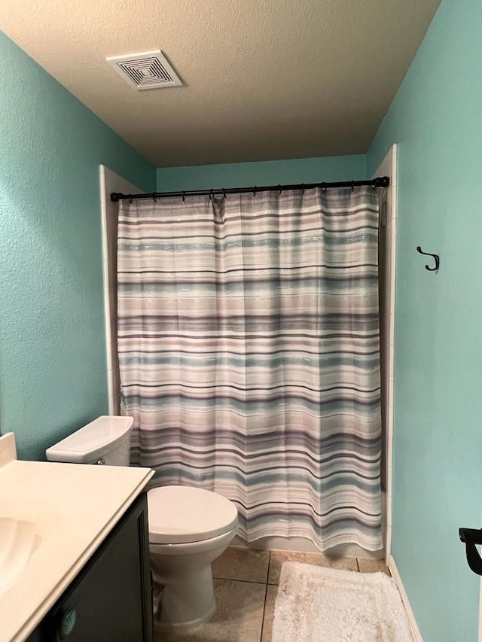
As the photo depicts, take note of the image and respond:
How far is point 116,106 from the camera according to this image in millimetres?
1750

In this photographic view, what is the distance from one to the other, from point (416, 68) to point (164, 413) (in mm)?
1903

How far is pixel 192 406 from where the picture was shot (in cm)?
196

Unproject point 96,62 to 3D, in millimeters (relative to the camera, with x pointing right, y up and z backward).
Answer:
(-556, 994, -1419)

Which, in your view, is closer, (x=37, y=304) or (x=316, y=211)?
(x=37, y=304)

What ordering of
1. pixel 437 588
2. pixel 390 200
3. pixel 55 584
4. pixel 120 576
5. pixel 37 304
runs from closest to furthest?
pixel 55 584, pixel 120 576, pixel 437 588, pixel 37 304, pixel 390 200

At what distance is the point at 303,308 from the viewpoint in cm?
183

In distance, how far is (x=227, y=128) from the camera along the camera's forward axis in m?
2.01

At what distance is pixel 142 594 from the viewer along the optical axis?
3.74ft

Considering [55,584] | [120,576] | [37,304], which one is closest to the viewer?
[55,584]

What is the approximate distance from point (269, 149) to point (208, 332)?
4.11 feet

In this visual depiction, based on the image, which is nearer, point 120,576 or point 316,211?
point 120,576

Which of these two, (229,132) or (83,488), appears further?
(229,132)

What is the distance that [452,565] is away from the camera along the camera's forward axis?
1075 mm

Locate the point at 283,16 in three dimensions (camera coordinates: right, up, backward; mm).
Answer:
(139, 993, -1207)

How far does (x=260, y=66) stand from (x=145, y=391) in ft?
5.24

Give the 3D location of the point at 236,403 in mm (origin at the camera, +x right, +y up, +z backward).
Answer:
(-26, -433, -1935)

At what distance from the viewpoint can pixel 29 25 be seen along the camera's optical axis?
1239mm

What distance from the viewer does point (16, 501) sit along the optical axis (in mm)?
1030

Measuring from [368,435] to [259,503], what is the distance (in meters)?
0.68

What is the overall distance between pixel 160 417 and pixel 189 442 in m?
0.21

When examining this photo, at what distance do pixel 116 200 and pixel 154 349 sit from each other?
32.4 inches

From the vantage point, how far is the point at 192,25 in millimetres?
1236
